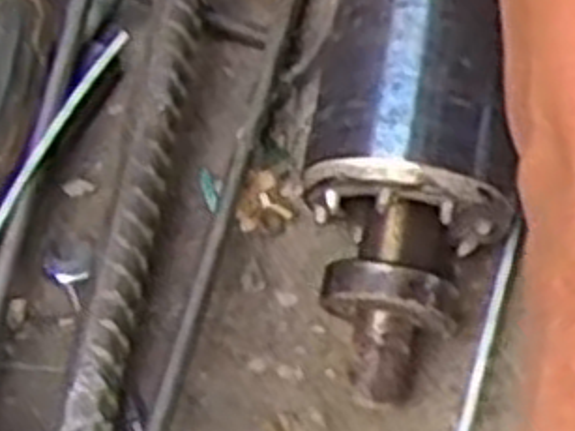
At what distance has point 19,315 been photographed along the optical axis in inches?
18.76

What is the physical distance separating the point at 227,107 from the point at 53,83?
2.90 inches

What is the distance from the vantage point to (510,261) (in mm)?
470

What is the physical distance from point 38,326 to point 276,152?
11.4 cm

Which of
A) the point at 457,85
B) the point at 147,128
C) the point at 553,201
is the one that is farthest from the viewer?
the point at 147,128

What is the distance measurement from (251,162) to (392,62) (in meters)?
0.086

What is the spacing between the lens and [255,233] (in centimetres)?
49.2

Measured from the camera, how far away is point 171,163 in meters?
0.478

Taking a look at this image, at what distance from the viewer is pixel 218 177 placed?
50.5cm

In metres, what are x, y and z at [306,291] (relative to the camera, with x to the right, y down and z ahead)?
(0.007, 0.028, 0.480)

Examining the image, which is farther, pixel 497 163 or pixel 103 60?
pixel 103 60

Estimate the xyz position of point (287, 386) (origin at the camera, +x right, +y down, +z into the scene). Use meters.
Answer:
(0.000, 0.061, 0.462)

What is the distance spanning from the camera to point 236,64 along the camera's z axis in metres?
0.534

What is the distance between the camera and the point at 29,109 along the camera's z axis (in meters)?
0.478

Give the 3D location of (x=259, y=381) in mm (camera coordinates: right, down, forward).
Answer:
(-10, 59, 463)

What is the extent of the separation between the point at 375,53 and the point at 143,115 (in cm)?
9.5

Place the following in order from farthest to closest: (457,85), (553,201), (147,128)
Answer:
1. (147,128)
2. (457,85)
3. (553,201)

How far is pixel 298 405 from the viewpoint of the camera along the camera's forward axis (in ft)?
1.503

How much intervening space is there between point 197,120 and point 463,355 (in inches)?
5.55

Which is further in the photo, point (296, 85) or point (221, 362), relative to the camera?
point (296, 85)

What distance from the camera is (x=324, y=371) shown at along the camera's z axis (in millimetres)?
463

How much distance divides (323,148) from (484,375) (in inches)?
3.84

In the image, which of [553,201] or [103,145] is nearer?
[553,201]
